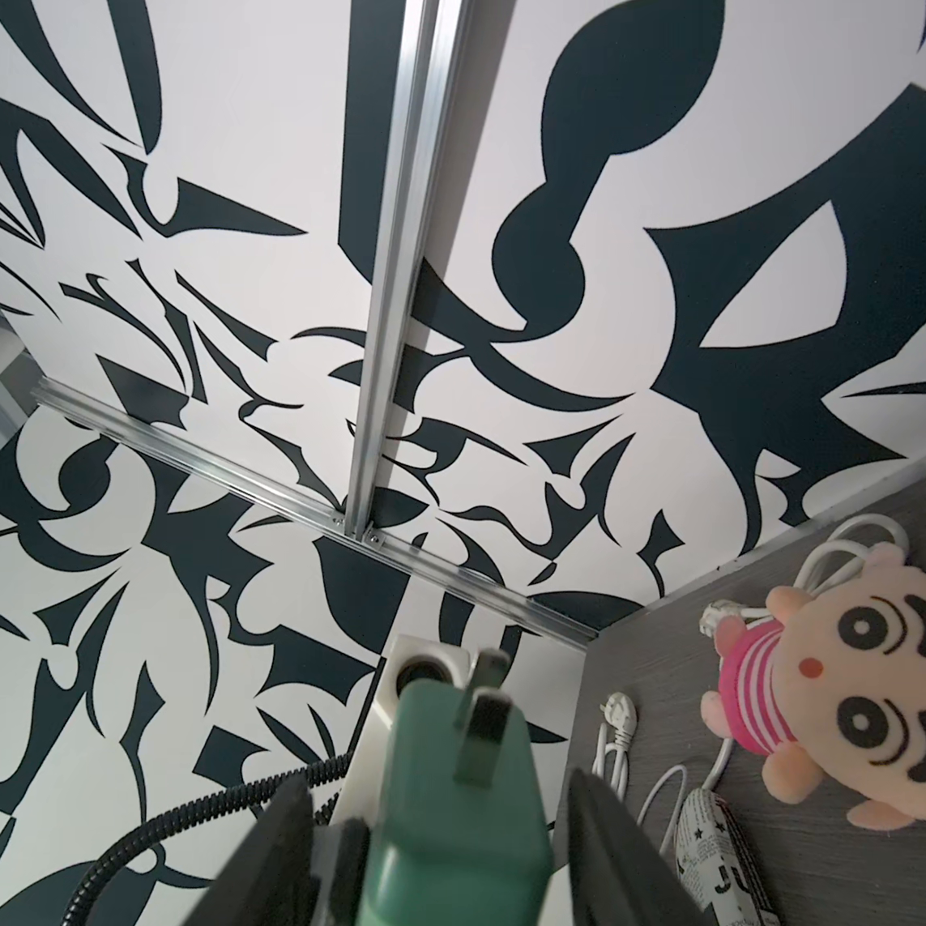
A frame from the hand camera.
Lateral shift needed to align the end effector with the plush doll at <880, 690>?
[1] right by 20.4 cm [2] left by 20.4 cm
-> 1
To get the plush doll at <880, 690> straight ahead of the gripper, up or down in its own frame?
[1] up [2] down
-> 2
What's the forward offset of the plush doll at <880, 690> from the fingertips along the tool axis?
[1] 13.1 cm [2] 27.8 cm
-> 1
